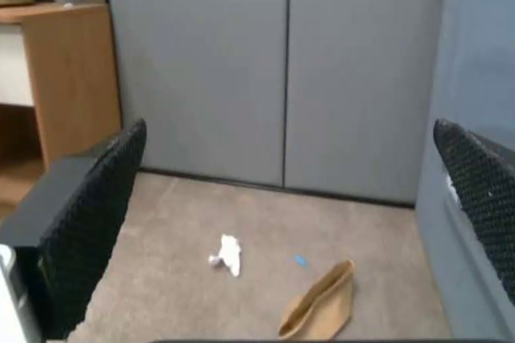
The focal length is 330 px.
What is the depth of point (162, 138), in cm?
114.7
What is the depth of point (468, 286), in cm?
52.8
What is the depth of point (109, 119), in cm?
106.0
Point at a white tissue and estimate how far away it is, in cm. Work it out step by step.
Position in the image: (228, 254)
Endpoints: (224, 265), (236, 239)
Span in the image = √((236 − 224)² + (265 − 239)²) = 29 px
Physical span ≈ 7.1 cm
Distance = focal length × physical span ÷ span in the image = 330 × 7.1 ÷ 29 = 80.8 cm
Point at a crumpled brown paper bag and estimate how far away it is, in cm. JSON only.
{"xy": [321, 310], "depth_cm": 70.0}
